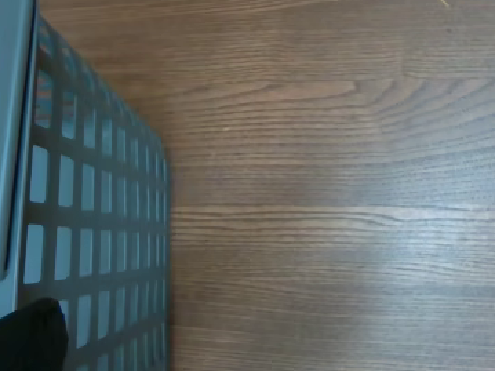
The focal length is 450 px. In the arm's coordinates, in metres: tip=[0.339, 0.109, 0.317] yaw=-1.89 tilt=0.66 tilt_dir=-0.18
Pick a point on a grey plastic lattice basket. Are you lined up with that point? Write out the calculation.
Grey plastic lattice basket: at (10, 168)
Going straight down, the gripper lands at: (332, 273)
Error right in the picture ≈ -0.106 m
Error up in the picture ≈ 0.044 m
Picture right, in the arm's axes = (cos(yaw), sin(yaw)) = (cos(-1.89), sin(-1.89)) = (-0.314, -0.949)
Picture up, in the arm's axes = (-sin(yaw), cos(yaw)) = (0.949, -0.314)
Move = error right * picture right + error up * picture up = -0.106 * (-0.314, -0.949) + 0.044 * (0.949, -0.314) = (0.075, 0.087) m
New position = tip + move = (0.339, 0.109) + (0.075, 0.087) = (0.414, 0.196) m
Length of the move = sqrt(0.075^2 + 0.087^2) = 0.115 m
Lined up (within 0.02 m)? 0.115 >= 0.02, so no
